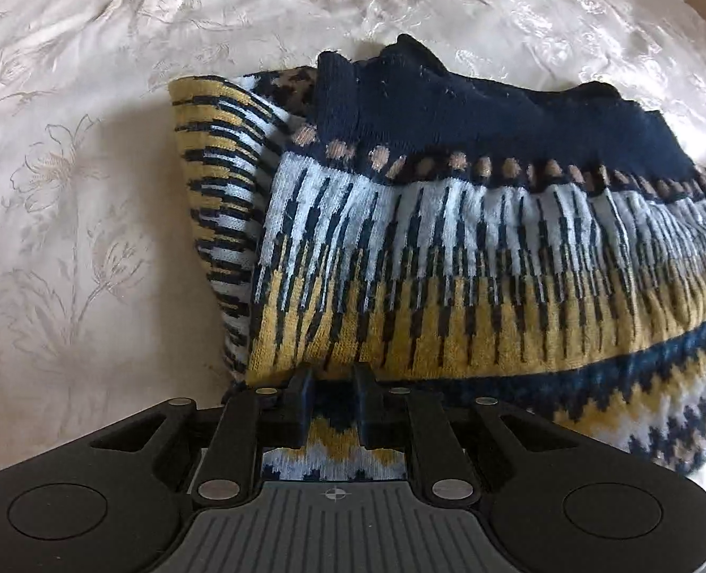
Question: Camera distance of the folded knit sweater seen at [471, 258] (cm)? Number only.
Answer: 16.1

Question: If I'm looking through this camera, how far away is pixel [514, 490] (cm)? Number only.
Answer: 6.0

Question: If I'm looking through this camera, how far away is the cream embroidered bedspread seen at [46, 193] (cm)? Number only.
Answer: 15.4

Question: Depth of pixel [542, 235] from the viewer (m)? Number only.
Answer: 0.167

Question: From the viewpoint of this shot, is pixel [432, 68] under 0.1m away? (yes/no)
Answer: no

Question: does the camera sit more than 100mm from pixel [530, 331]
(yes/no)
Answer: yes

